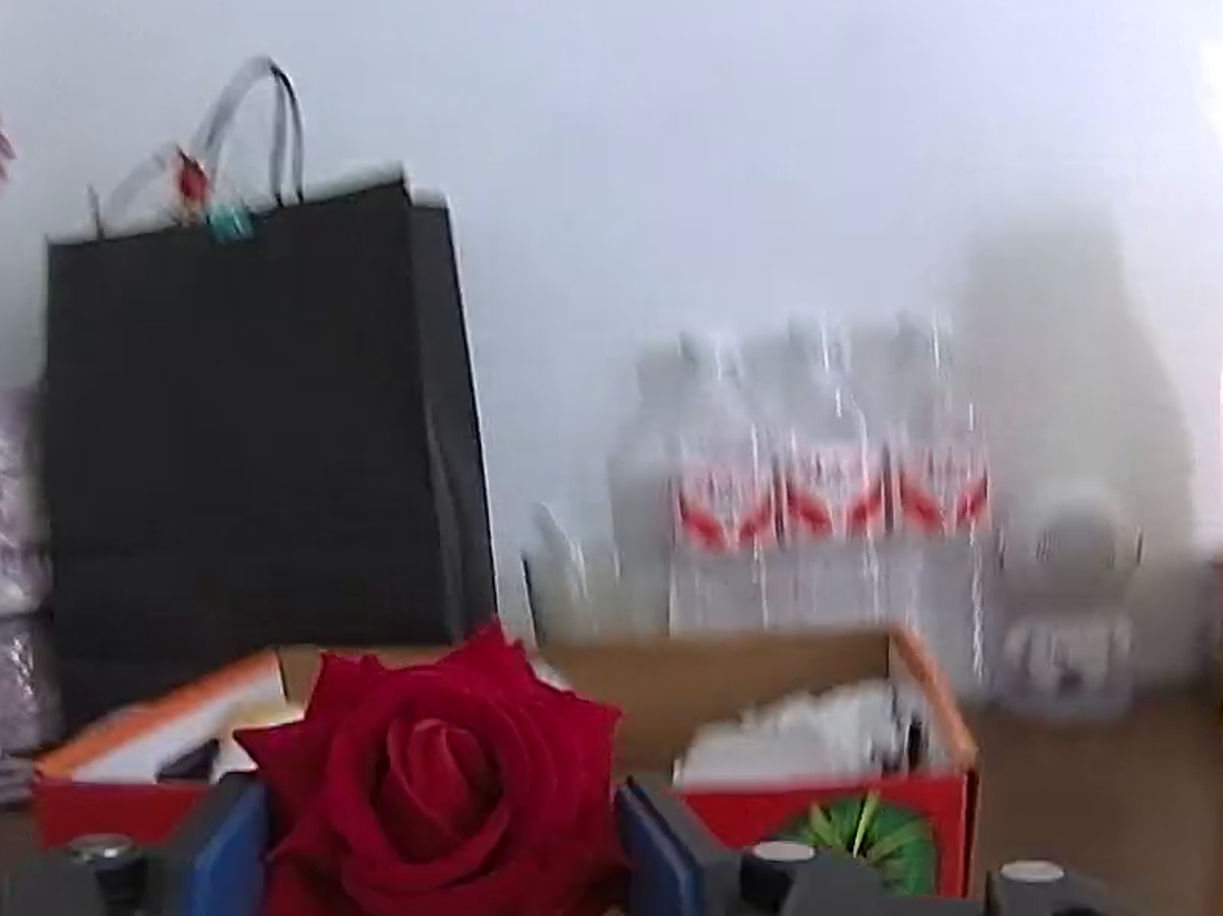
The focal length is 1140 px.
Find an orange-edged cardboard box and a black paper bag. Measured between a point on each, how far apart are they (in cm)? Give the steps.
Orange-edged cardboard box: pixel (912, 824), depth ≈ 31.5 cm
Black paper bag: pixel (265, 437), depth ≈ 63.4 cm
Gap across the image ≈ 28.0 cm
Depth gap = 63.4 - 31.5 = 31.9 cm
Total distance = √(gap across the image² + depth gap²) = √(28.0² + 31.9²) = 42.4 cm
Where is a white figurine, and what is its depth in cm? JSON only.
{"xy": [1073, 555], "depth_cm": 56.0}
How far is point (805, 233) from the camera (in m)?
0.650
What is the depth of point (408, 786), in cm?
13.2
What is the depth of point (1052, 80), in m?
0.597
